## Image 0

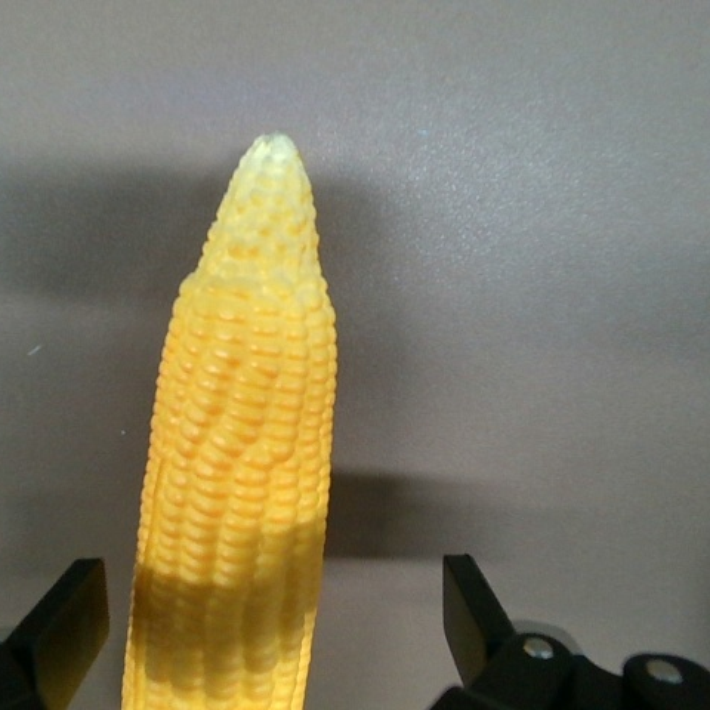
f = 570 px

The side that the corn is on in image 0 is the left.
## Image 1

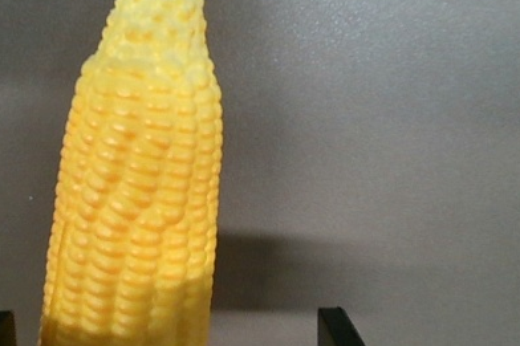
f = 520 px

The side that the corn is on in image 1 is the left.
